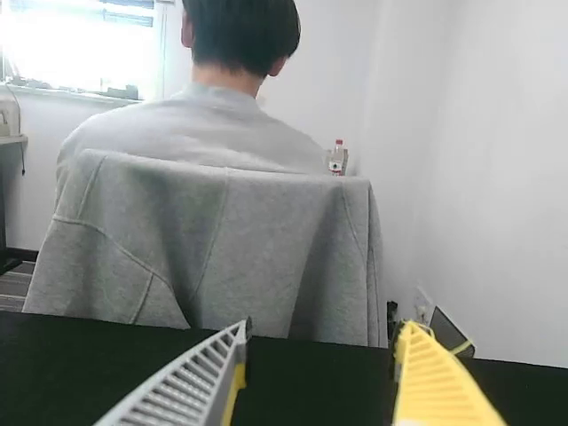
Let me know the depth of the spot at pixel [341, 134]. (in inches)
~89.5 in
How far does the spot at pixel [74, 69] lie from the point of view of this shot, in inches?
~93.0 in
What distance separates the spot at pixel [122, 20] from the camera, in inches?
~91.1 in
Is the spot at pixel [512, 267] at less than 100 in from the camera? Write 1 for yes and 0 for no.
1
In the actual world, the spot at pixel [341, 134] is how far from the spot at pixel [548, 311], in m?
~1.400 m
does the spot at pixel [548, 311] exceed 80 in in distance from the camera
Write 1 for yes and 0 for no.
0
